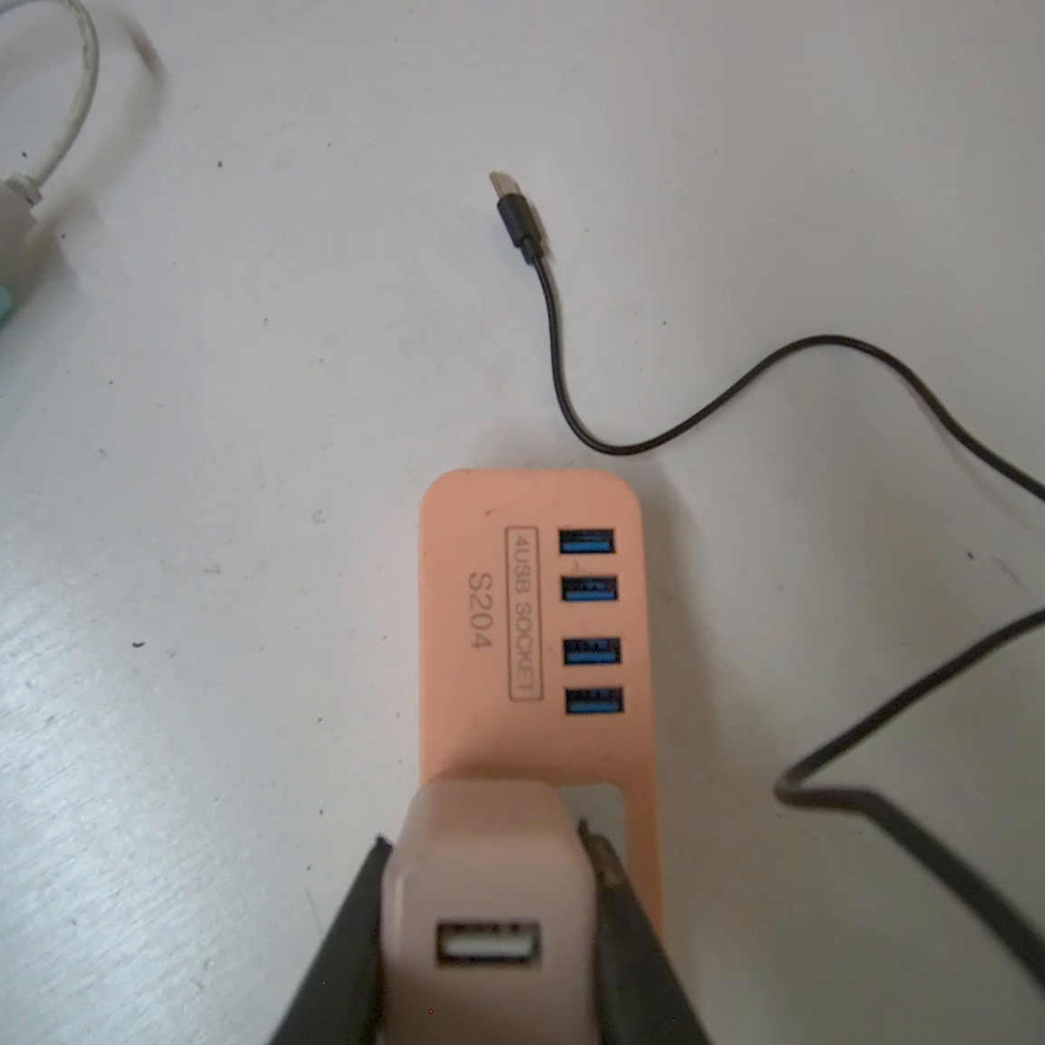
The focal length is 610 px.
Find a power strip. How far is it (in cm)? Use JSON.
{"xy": [532, 538], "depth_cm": 12.8}
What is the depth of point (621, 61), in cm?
18.7
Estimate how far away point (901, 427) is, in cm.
17.9
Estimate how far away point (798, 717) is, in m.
0.16
